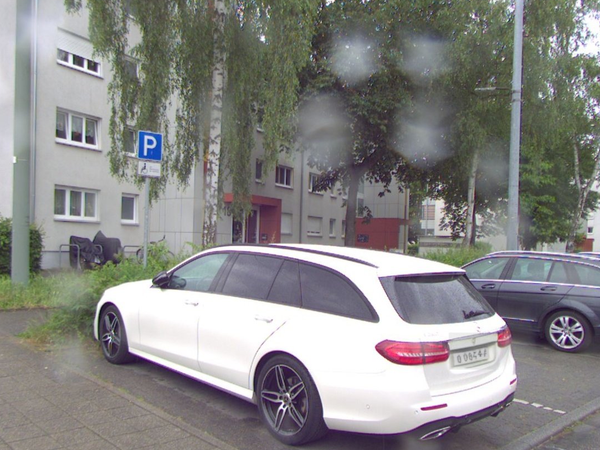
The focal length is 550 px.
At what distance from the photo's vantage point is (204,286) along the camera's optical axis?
16.9 ft

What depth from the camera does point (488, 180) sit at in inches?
1182

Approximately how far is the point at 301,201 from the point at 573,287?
84.2ft

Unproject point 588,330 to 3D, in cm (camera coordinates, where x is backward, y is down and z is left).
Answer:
(-850, 152, -425)

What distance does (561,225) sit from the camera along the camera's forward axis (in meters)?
51.2

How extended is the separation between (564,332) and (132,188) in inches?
676

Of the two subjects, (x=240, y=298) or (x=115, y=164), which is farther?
(x=115, y=164)

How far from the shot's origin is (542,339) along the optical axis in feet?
30.6

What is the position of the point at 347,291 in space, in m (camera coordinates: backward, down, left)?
(-4.10, 0.48, -0.35)

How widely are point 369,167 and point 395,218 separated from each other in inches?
551

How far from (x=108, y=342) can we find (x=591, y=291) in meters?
7.02

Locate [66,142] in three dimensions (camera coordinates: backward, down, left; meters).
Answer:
(-19.10, -2.82, 8.33)

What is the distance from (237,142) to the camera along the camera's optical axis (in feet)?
44.3

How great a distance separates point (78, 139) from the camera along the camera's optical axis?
71.7 feet

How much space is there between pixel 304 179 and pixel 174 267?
2882cm

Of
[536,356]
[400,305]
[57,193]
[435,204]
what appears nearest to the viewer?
[400,305]

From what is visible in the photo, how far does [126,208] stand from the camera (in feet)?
77.0

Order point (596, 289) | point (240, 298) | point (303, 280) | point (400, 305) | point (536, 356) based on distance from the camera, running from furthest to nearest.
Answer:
point (596, 289)
point (536, 356)
point (240, 298)
point (303, 280)
point (400, 305)

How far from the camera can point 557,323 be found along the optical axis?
28.9ft

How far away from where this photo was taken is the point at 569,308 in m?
8.71

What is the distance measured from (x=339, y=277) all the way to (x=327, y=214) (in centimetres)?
3280

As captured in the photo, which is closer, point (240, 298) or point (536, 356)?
point (240, 298)

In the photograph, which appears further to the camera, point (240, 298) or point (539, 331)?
point (539, 331)
